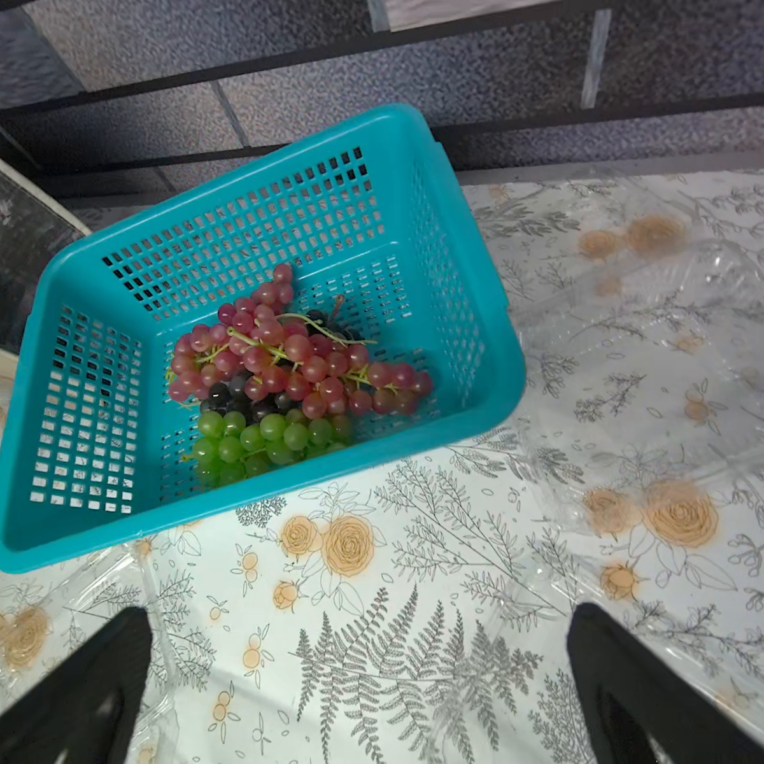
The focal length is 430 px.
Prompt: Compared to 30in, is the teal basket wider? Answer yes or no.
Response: no

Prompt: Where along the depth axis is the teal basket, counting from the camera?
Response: about 15.2in

